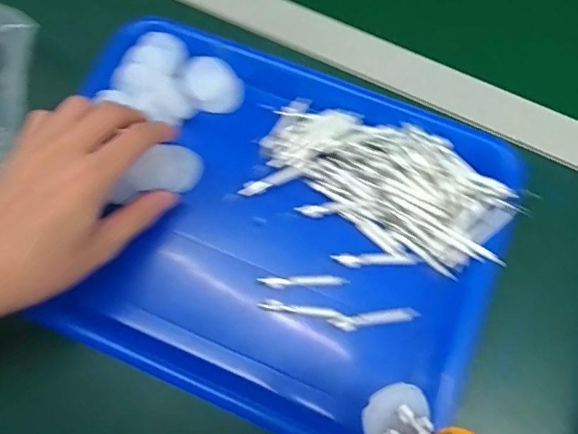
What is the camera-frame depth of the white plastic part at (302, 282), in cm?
34.4
